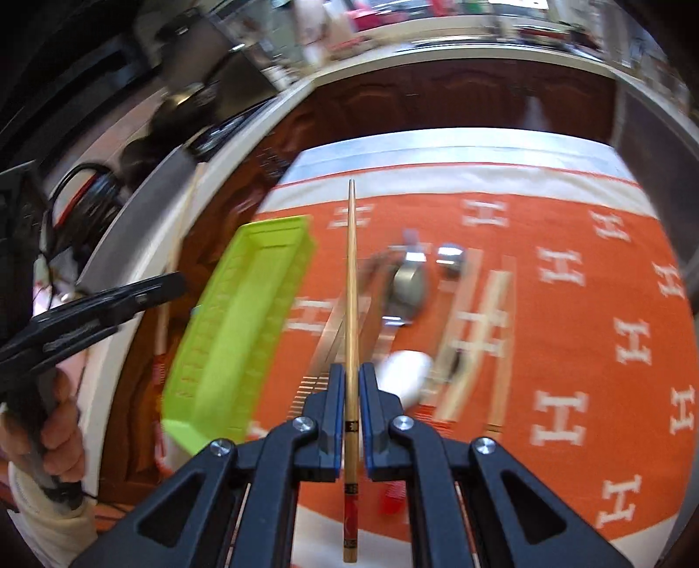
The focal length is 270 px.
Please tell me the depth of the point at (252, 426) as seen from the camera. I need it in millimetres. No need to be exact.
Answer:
245 millimetres.
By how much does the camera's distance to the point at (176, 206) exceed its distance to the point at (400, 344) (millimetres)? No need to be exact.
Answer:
189 millimetres.
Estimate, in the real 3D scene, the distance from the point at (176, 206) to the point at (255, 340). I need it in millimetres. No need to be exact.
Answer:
380 millimetres.
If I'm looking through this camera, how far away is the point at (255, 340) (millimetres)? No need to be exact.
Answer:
250 millimetres.
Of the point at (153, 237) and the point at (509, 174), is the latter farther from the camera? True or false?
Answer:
False.
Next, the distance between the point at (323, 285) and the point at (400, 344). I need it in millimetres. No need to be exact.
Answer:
116 millimetres.
